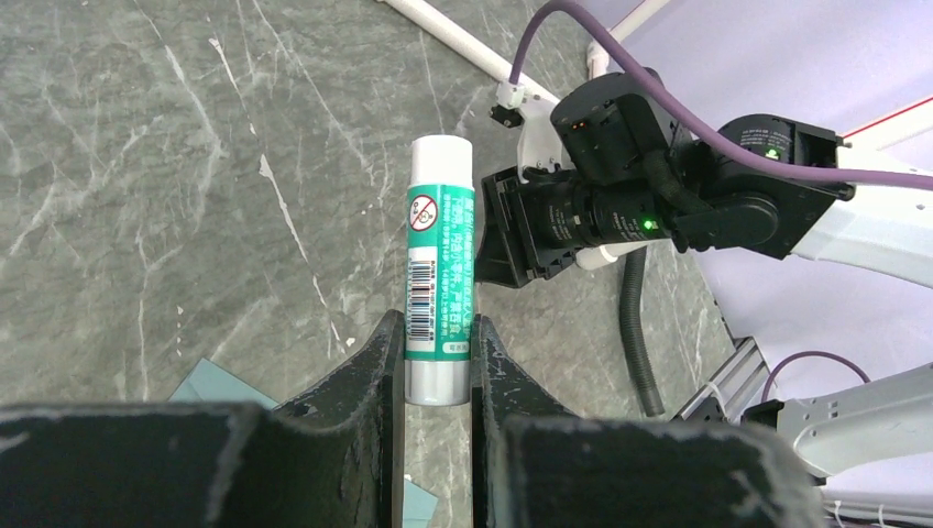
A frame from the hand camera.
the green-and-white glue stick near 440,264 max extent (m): 0.073
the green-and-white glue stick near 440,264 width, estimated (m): 0.018
